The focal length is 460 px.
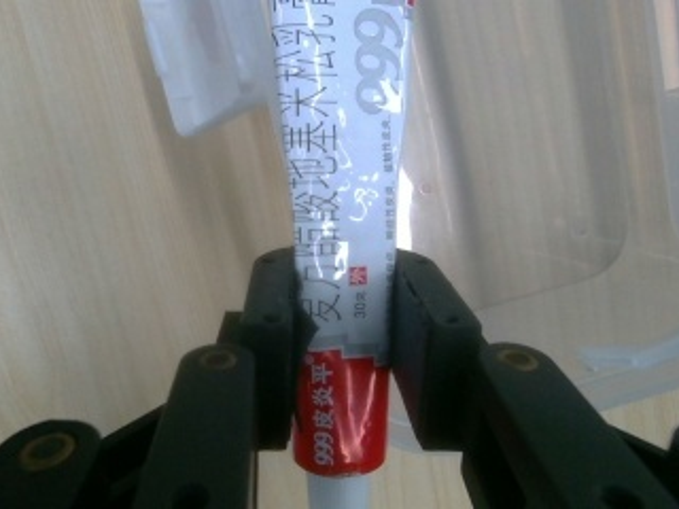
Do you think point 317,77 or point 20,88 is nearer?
point 317,77

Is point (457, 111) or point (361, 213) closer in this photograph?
point (361, 213)

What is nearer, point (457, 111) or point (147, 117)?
point (147, 117)

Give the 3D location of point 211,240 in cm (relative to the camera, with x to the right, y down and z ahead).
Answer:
(-6.7, -0.7, 23.3)

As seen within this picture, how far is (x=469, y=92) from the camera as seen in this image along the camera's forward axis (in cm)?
24.5

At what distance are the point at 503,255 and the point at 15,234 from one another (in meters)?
0.26

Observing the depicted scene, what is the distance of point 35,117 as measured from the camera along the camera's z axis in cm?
20.9

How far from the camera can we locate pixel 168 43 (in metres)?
0.17

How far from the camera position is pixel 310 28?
0.08m

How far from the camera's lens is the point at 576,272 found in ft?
0.90

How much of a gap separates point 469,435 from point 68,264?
0.712 feet

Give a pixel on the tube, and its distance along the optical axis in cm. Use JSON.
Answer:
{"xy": [346, 138], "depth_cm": 8.7}

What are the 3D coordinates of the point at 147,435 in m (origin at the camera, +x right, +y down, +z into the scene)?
(-0.028, 0.027, 0.065)

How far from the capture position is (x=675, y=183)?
0.27 m

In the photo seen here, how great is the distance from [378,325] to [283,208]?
15.2 centimetres

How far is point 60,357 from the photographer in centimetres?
22.8

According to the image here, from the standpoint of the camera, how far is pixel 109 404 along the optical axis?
0.24 meters

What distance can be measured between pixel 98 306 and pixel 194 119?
120 millimetres
